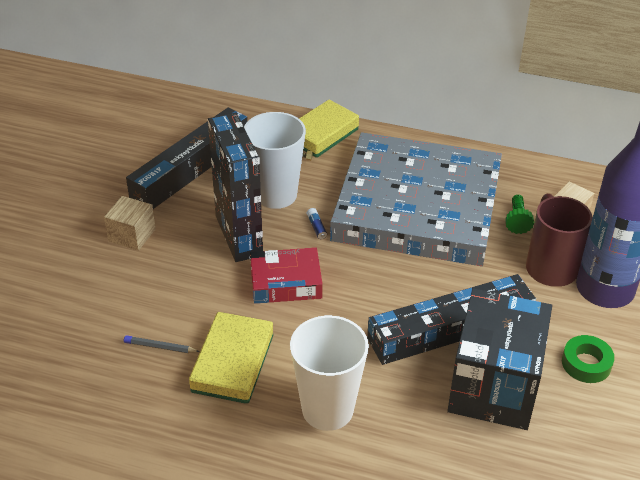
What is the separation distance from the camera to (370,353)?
4.075ft

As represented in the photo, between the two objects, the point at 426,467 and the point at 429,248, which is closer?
the point at 426,467

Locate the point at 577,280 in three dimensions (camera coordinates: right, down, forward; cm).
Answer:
(33.3, 5.2, 132.4)

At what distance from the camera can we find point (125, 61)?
3.16 meters

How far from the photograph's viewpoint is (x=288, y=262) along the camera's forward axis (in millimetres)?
1315

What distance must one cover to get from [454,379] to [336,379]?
0.474 feet

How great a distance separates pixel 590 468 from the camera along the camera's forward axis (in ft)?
3.69

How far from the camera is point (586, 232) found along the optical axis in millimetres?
1274

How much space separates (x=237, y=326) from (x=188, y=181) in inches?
12.14

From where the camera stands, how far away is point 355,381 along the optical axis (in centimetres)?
110.3

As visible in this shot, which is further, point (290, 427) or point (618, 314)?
point (618, 314)

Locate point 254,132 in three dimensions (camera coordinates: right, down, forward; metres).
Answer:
(-0.090, -0.148, 1.404)

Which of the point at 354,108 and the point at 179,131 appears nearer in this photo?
the point at 179,131

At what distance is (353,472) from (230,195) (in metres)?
0.38

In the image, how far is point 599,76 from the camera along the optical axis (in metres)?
3.06

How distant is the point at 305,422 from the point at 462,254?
33.0cm

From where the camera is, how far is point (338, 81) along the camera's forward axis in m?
3.09
